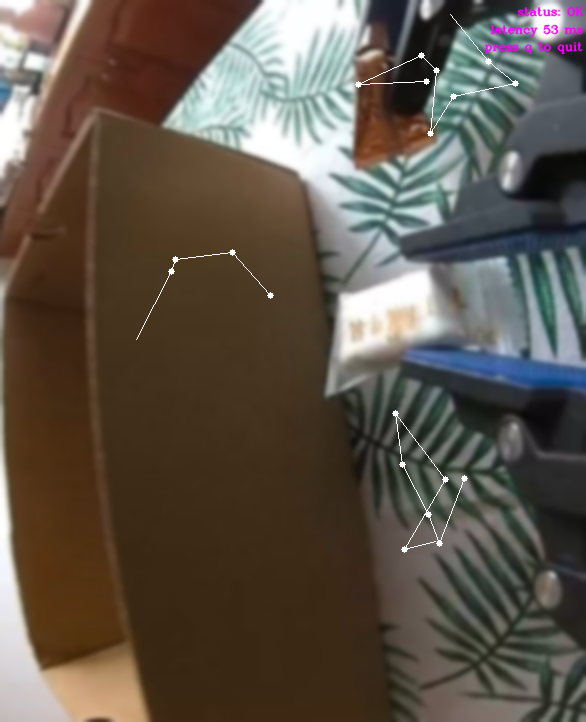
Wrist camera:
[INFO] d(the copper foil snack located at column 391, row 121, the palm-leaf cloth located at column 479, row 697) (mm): 243
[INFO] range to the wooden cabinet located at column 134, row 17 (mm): 993
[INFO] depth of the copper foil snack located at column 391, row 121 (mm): 172
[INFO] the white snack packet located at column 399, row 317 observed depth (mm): 122
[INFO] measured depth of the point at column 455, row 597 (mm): 180
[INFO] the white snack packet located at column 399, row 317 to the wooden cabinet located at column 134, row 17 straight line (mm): 1301
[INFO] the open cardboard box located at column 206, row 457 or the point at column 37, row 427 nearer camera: open cardboard box located at column 206, row 457
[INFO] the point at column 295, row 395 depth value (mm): 209
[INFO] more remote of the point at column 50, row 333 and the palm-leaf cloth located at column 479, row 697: point at column 50, row 333
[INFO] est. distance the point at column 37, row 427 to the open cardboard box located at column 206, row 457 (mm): 229
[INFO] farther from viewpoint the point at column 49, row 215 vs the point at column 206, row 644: point at column 49, row 215
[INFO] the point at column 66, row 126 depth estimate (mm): 1304
